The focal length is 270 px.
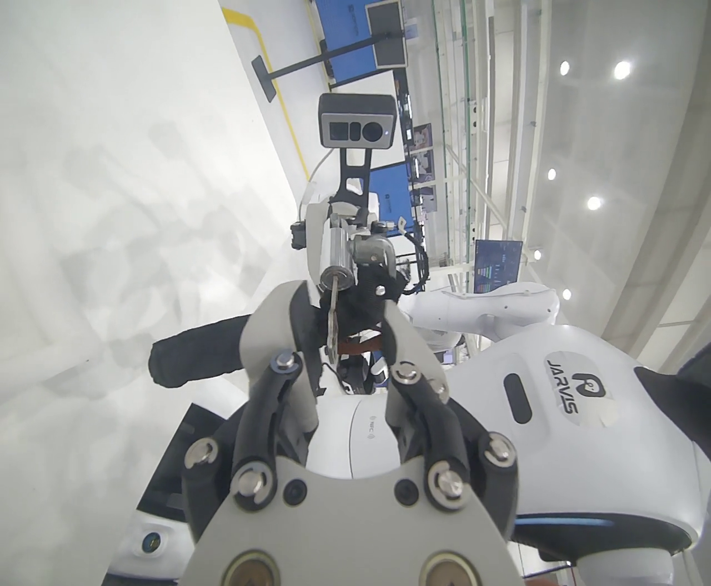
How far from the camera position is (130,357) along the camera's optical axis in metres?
0.262

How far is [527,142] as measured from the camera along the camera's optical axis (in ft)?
13.251

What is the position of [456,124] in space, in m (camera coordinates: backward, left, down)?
(-4.486, -1.900, -3.096)

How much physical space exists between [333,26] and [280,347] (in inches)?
172.66

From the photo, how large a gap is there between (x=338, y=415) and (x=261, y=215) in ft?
1.368

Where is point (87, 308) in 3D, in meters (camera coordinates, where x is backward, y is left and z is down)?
(-0.230, 0.238, 0.006)

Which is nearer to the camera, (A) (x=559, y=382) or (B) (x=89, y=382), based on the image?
(B) (x=89, y=382)

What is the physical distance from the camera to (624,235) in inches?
137.04

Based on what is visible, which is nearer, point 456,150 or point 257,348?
point 257,348

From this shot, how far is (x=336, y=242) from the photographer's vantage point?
0.156 m

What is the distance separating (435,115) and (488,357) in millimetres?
5357

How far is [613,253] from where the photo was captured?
3.688 m

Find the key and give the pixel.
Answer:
[333,323]

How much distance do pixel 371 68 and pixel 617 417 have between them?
3.998 m

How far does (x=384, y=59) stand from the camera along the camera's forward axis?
1.821 meters

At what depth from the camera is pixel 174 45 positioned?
352 millimetres

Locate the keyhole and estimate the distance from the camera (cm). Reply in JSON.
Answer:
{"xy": [336, 273], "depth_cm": 14.8}

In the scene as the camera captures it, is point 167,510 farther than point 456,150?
No

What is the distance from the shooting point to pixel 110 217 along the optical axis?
0.257 metres
